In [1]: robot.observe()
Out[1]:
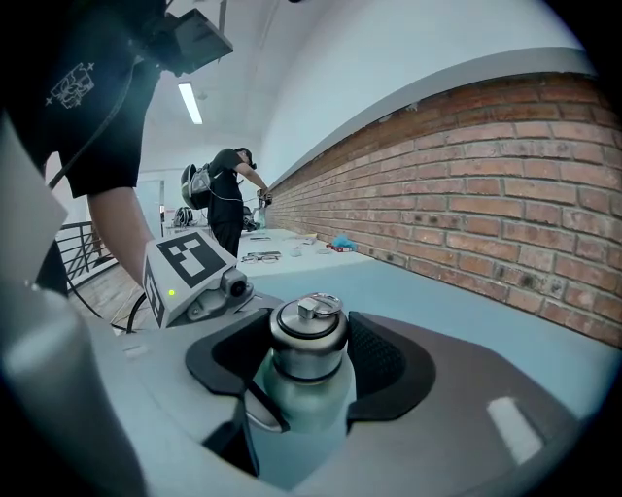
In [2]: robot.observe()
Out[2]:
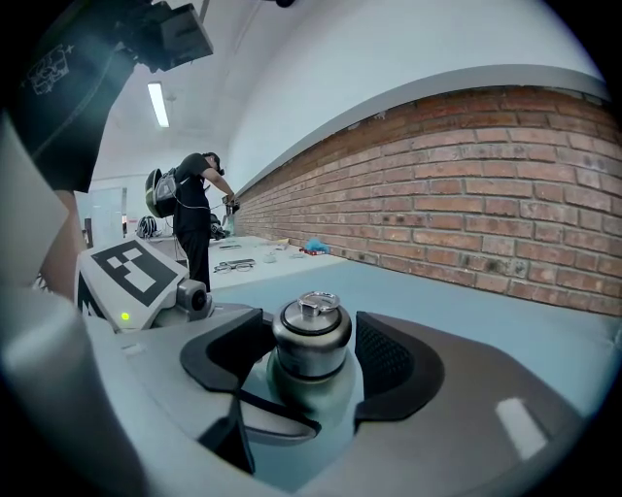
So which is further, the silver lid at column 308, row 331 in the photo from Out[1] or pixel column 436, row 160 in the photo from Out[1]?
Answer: pixel column 436, row 160 in the photo from Out[1]
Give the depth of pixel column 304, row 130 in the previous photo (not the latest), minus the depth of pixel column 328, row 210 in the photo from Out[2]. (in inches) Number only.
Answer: 6.9
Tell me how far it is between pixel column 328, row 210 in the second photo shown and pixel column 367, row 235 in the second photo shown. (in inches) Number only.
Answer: 10.9
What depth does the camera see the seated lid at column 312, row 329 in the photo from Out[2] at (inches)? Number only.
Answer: 2.8
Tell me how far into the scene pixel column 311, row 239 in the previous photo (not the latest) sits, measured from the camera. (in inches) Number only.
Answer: 42.2
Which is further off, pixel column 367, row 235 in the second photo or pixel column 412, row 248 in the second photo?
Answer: pixel column 367, row 235 in the second photo
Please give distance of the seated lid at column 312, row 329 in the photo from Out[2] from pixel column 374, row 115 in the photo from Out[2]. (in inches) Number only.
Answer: 31.8
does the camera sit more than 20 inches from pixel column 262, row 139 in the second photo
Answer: yes
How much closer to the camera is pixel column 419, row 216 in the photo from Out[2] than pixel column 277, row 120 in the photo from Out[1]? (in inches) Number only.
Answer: 52.2
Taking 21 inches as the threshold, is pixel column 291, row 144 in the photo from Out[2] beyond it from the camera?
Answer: yes
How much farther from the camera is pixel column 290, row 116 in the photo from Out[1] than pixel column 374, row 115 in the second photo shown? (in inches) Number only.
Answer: 30.5
